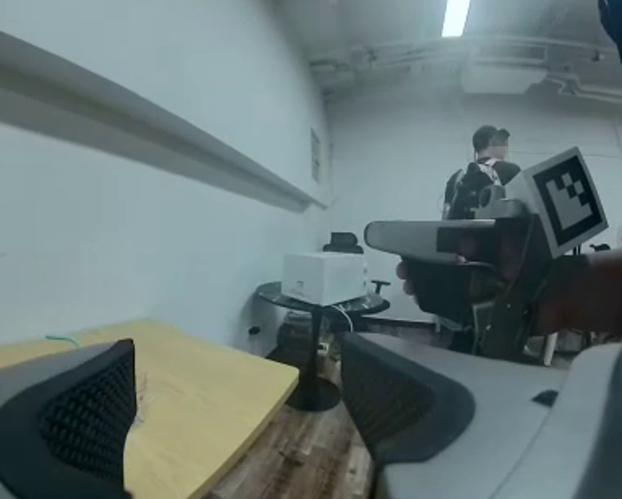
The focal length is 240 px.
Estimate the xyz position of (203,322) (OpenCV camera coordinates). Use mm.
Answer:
(-523, 385, 1142)

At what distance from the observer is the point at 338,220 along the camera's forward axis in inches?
132.79

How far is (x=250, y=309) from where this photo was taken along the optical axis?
1613mm

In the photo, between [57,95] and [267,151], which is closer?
[57,95]

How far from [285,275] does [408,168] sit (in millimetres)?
2539

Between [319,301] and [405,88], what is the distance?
10.842ft

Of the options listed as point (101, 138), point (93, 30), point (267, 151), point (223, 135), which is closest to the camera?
point (93, 30)

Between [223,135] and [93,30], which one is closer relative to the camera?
[93,30]

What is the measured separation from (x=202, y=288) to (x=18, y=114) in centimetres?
102.6

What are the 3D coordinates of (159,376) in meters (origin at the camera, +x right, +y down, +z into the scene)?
(-0.331, 0.311, 0.470)

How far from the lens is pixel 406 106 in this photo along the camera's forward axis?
3.060 metres

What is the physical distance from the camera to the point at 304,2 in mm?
1627

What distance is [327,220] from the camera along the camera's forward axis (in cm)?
337.3

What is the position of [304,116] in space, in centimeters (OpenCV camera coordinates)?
(-1.2, -128.9, 221.5)

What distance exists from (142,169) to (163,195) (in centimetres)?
14.2

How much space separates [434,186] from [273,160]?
2397 mm

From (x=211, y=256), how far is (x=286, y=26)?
7.368 feet

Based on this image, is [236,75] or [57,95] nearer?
[57,95]

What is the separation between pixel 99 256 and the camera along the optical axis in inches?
23.49

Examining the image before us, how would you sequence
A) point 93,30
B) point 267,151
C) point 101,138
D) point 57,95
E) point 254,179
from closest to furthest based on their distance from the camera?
point 93,30
point 57,95
point 101,138
point 267,151
point 254,179

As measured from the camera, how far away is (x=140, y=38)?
0.479m

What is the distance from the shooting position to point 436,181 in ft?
10.052

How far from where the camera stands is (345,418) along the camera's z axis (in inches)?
54.54
